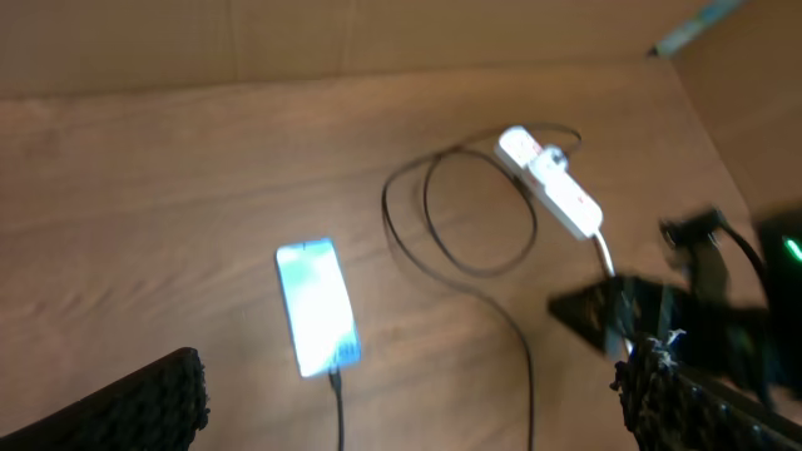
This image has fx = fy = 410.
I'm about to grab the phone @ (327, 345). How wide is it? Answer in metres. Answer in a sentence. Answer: The true width of the phone @ (327, 345) is 0.074 metres.
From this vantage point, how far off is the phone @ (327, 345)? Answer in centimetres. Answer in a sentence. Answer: The distance from the camera to the phone @ (327, 345) is 49.2 centimetres.
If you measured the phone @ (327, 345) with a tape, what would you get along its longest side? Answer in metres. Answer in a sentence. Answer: The longest visible dimension of the phone @ (327, 345) is 0.158 metres.
